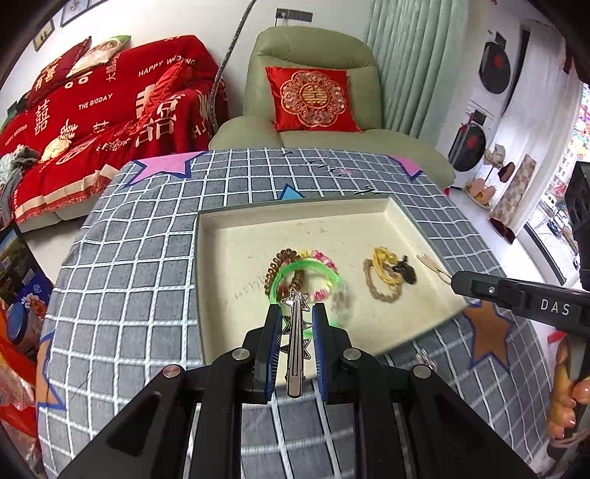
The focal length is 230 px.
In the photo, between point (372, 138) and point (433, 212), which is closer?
point (433, 212)

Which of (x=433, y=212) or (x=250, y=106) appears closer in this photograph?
(x=433, y=212)

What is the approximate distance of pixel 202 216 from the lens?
261 millimetres

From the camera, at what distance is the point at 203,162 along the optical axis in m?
0.407

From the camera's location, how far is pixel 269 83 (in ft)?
2.818

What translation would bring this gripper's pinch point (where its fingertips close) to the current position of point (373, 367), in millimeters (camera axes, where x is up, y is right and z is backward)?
(-5, 26, 62)

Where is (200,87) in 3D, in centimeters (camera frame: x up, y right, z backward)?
(83.2, -49.3, -84.9)

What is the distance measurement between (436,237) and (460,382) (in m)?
0.244

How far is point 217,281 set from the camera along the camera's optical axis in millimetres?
232

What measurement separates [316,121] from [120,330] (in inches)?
39.23

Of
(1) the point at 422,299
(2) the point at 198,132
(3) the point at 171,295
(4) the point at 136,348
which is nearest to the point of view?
(4) the point at 136,348

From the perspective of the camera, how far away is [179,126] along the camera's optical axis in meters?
0.647

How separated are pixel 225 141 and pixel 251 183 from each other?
14.38 inches

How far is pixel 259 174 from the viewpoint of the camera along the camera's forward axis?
0.385m

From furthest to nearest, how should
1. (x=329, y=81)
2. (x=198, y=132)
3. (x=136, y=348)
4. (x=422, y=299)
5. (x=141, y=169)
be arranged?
(x=329, y=81)
(x=198, y=132)
(x=141, y=169)
(x=422, y=299)
(x=136, y=348)

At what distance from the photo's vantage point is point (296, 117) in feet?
2.815

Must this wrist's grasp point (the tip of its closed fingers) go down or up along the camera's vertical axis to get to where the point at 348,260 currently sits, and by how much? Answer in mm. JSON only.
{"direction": "up", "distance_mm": 24}

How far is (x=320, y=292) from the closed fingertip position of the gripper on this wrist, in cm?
10.5

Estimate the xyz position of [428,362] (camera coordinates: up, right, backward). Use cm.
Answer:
(-11.7, 13.9, -19.3)

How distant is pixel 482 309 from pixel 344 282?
22.4 centimetres

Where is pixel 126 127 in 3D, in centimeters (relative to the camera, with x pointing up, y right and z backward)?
(62.9, -86.3, -77.4)

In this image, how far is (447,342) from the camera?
210 millimetres

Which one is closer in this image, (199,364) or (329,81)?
(199,364)

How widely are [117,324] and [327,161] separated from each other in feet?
1.531

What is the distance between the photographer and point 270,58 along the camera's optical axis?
2.769 feet

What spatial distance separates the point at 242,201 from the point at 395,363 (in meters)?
0.295

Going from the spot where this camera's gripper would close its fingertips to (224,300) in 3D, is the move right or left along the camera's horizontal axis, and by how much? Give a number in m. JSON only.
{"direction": "left", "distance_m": 0.074}
